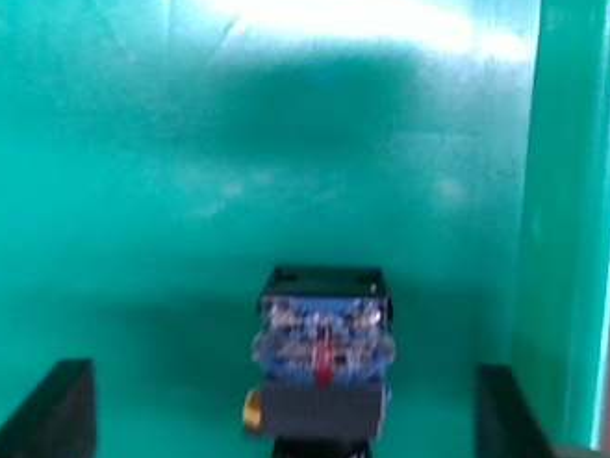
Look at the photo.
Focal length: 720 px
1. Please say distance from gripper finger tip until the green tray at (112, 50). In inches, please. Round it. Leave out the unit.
4
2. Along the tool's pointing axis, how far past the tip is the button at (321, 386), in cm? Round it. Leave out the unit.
2
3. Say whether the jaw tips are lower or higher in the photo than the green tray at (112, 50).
lower
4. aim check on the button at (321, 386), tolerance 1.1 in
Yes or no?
yes
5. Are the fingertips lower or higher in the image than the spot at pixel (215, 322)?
lower
